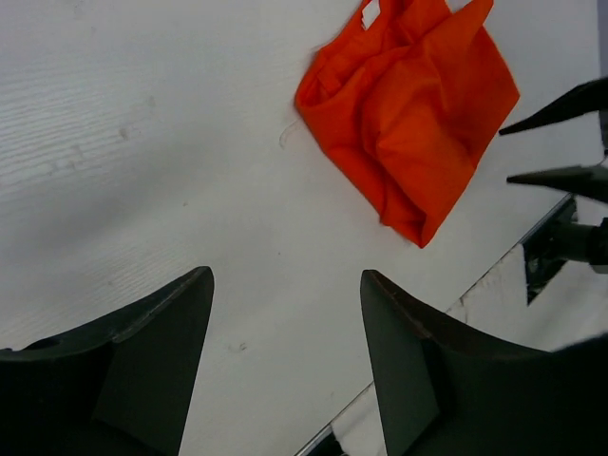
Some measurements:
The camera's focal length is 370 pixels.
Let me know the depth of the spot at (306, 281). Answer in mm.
approx. 346 millimetres
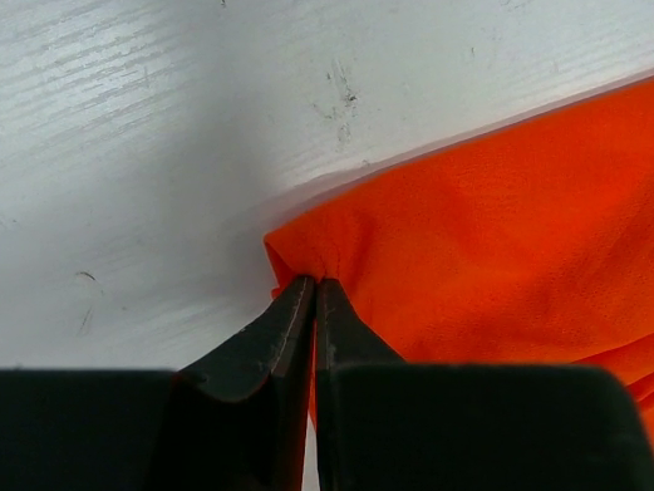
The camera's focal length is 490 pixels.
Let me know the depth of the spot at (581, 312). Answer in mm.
approx. 178 millimetres
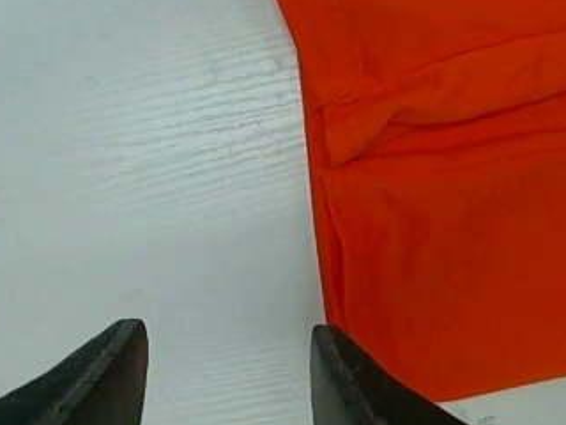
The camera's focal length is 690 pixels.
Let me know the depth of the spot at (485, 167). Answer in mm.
approx. 306 millimetres
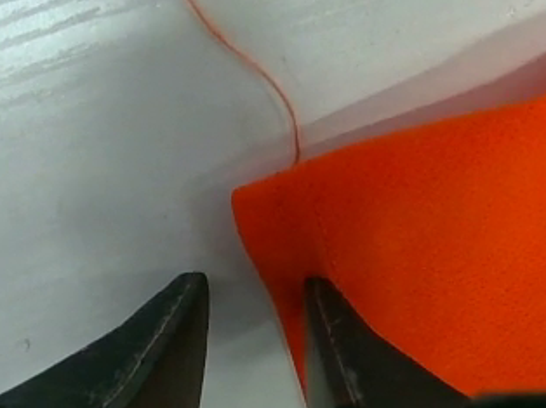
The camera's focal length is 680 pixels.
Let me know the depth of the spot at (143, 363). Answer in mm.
approx. 93 millimetres
